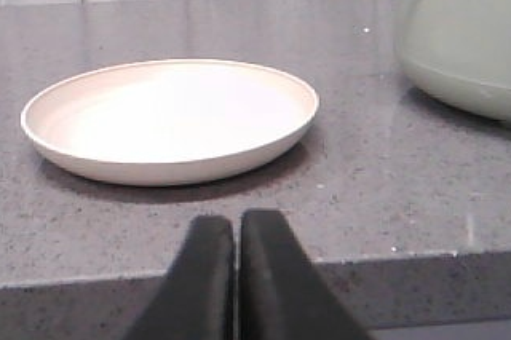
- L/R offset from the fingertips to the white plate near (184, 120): 26 millimeters left
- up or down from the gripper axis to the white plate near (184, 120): down
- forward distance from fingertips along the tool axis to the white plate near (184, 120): 402 millimeters
